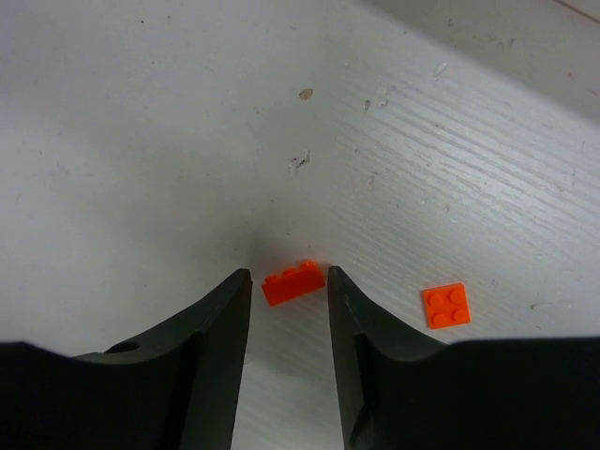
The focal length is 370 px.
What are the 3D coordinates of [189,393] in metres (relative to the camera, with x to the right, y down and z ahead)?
(-0.021, 0.031, 0.069)

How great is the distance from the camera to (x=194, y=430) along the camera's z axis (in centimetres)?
7.3

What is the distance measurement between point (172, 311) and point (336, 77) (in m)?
0.119

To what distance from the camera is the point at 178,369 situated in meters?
0.064

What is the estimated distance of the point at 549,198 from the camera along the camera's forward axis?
0.141 meters

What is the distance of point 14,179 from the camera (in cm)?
16.2

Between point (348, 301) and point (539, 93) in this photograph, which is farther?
point (539, 93)

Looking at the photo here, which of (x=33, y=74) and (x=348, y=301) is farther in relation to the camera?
(x=33, y=74)

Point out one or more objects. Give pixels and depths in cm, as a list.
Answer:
- tiny orange plastic brick (293, 283): 15.2 cm

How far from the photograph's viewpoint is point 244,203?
0.153 meters

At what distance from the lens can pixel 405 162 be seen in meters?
0.145

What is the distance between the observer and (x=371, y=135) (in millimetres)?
146

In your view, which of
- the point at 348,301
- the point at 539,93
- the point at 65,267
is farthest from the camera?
the point at 65,267

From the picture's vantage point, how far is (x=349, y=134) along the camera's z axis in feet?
0.480

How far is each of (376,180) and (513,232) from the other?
0.187ft

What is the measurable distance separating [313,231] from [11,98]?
5.61 inches

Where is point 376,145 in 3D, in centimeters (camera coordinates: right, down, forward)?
(2.9, -3.2, 14.6)

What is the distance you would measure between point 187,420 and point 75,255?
126 mm
